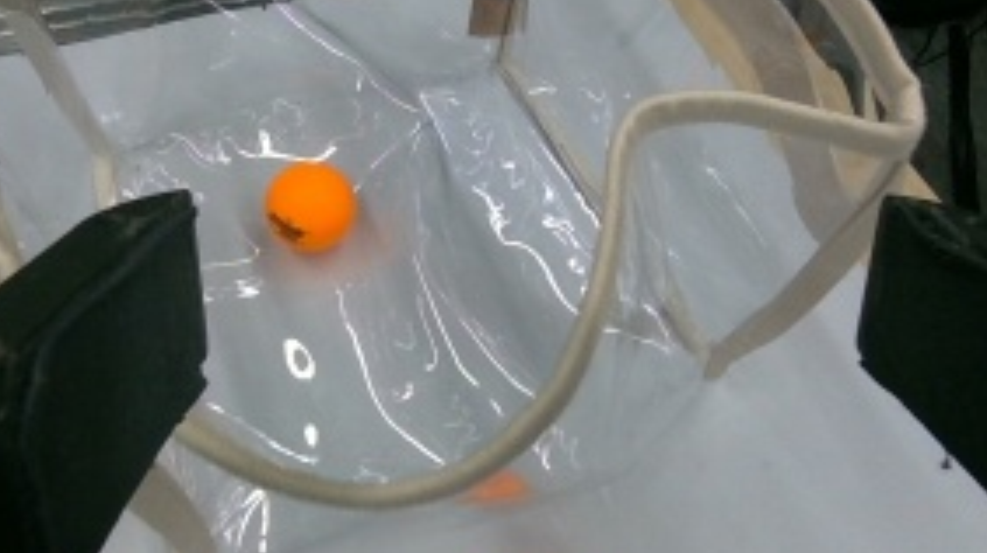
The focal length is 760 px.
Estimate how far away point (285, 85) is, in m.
0.393
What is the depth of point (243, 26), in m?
0.412
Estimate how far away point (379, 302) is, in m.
0.347
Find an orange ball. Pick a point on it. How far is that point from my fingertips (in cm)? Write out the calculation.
Where the fingertips would meet: at (527, 225), depth ≈ 11.2 cm
Orange ball: at (313, 197), depth ≈ 34.4 cm
Ahead = object depth - fingertip depth = 34.4 - 11.2 = 23.2 cm
Right of the fingertips ≈ -7.8 cm
Down from the fingertips ≈ 0.1 cm
Total distance = √(ahead² + right² + down²) = √(23.2² + (-7.8)² + 0.1²) = 24.5 cm
